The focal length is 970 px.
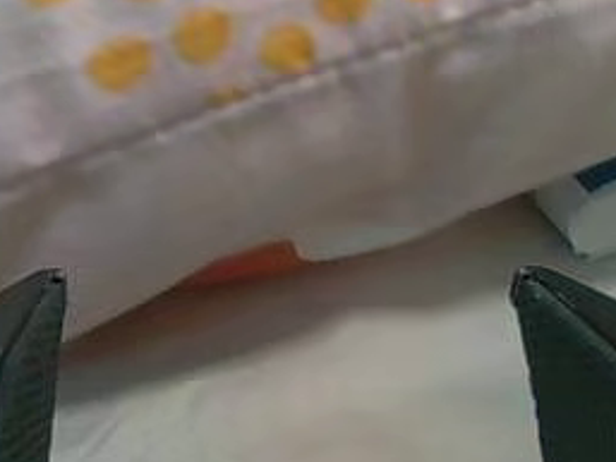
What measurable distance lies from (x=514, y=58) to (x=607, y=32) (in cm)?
1.3

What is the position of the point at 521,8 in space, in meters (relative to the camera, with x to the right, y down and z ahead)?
(0.029, -0.031, 0.137)

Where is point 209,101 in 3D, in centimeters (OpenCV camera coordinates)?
(-1.4, -1.9, 14.1)

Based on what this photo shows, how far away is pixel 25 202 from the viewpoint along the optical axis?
5.74 inches

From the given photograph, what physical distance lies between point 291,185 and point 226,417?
0.177 feet

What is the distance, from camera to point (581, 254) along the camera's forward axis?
0.618ft

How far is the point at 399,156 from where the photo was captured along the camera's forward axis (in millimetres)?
154

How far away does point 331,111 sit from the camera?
0.475 feet

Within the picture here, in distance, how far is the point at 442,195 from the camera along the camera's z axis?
16.6 cm

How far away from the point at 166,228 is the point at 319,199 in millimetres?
25

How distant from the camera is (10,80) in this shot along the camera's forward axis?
13.5 cm

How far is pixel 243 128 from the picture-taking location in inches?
5.68

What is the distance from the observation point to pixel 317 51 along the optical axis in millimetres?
138

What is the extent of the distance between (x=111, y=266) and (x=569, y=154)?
0.08 meters

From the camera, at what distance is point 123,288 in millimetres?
168

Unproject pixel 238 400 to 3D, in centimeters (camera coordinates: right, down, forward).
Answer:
(-1.3, 3.2, 18.5)

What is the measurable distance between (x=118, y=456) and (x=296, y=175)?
2.75 inches
